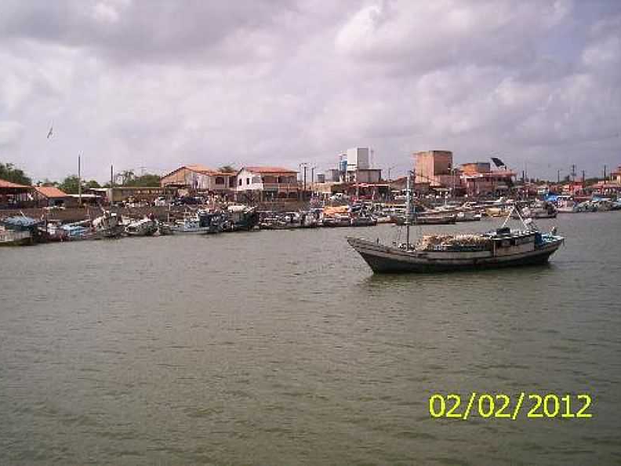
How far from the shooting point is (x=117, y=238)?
60.4m

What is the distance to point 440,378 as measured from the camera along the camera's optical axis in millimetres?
13081

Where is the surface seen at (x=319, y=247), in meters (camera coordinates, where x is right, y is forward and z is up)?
(0.68, 47.31, -1.10)

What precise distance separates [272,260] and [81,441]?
2723cm

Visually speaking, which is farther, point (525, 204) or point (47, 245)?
point (525, 204)

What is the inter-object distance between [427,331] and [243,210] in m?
52.4

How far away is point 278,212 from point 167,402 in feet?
223

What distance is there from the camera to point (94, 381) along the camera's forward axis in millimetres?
13759

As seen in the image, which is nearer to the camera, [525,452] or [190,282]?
[525,452]

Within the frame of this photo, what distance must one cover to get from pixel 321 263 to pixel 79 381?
2283cm

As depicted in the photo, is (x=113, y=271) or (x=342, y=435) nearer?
(x=342, y=435)

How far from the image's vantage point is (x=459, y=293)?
23.9 m

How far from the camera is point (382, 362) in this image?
47.3 ft

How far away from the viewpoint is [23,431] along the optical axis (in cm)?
1108

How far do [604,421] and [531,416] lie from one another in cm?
117

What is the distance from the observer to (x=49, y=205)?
2838 inches

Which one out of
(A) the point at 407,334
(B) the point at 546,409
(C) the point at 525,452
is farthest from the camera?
(A) the point at 407,334

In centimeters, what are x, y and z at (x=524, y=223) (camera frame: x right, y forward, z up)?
(1100, 3205, 50)

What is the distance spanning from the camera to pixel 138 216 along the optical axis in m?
71.0

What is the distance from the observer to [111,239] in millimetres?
59007

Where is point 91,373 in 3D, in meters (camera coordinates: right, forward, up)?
(-5.04, 14.35, -3.24)

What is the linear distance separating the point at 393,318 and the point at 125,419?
1012 centimetres

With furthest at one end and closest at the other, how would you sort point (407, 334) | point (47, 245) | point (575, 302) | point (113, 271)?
point (47, 245) > point (113, 271) > point (575, 302) > point (407, 334)
